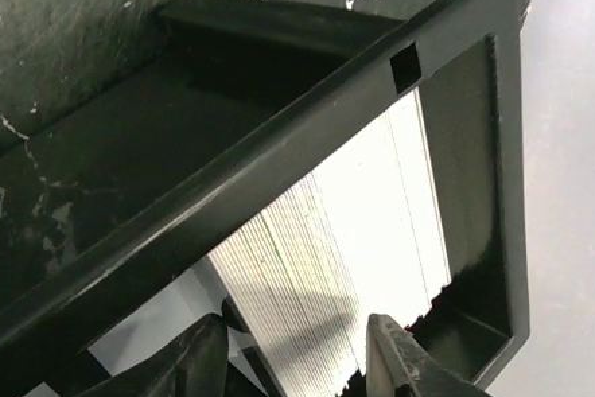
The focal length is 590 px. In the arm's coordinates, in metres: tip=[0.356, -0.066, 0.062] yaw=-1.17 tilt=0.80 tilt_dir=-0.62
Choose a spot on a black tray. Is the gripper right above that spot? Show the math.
Black tray: at (452, 131)
Where the gripper would land: (293, 325)
Error right in the picture ≈ 0.039 m
Error up in the picture ≈ 0.046 m
Picture right, in the arm's axes = (cos(yaw), sin(yaw)) = (cos(-1.17), sin(-1.17)) = (0.390, -0.921)
Picture up, in the arm's axes = (-sin(yaw), cos(yaw)) = (0.921, 0.390)
Move = error right × picture right + error up × picture up = 0.039 × (0.390, -0.921) + 0.046 × (0.921, 0.390) = (0.058, -0.018) m
Target = tip + move = (0.356, -0.066) + (0.058, -0.018) = (0.414, -0.084) m
Length of the move = √(0.058² + (-0.018)²) = 0.061 m
Lined up (within 0.02 m)? 0.061 ≥ 0.02, so no
